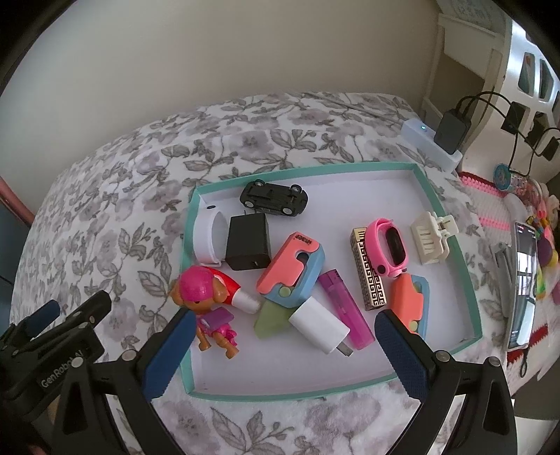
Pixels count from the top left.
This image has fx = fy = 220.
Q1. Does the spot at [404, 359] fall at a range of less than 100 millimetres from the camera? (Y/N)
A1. Y

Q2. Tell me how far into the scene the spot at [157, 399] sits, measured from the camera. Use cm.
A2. 16.2

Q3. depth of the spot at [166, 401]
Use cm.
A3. 16.2

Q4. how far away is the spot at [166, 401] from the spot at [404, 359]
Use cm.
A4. 23.3

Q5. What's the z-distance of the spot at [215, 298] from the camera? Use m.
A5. 0.170

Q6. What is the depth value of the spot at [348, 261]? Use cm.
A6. 21.2

